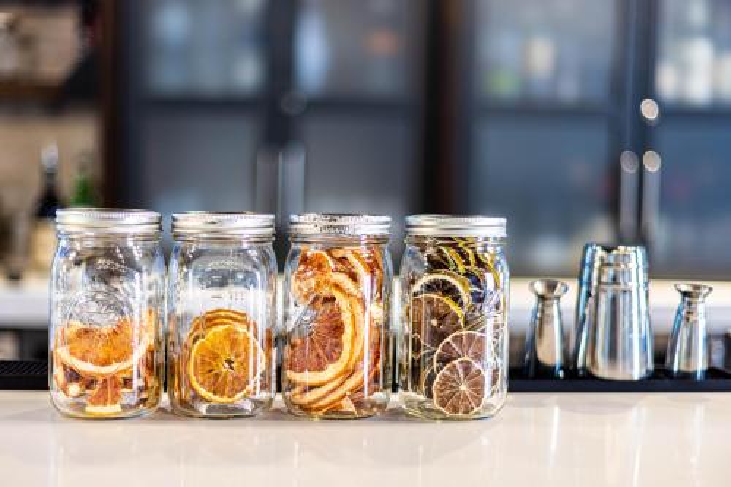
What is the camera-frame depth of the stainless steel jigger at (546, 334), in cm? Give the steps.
Opposite edges: (548, 278), (544, 378)
Real span parallel to the image plane ≈ 11.4 cm
Span in the image = √((548 - 544)² + (378 - 278)²) = 100 px
Focal length ≈ 980 px
Distance from the camera = focal length × real span / span in the image = 980 × 11.4 / 100 = 111.7 cm
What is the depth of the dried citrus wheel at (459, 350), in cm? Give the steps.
Opposite edges: (434, 352), (487, 349)
Real span parallel to the image plane ≈ 5.1 cm
Span in the image = √((487 - 434)² + (352 - 349)²) = 53 px
Distance from the camera = focal length × real span / span in the image = 980 × 5.1 / 53 = 94.3 cm
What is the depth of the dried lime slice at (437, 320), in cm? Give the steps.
Opposite edges: (411, 320), (464, 320)
Real span parallel to the image plane ≈ 5.2 cm
Span in the image = 464 - 411 = 53 px
Distance from the camera = focal length × real span / span in the image = 980 × 5.2 / 53 = 96.2 cm
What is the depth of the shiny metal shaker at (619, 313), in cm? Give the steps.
Opposite edges: (619, 245), (619, 380)
Real span parallel to the image plane ≈ 15.2 cm
Span in the image = 380 - 245 = 135 px
Distance from the camera = focal length × real span / span in the image = 980 × 15.2 / 135 = 110.3 cm
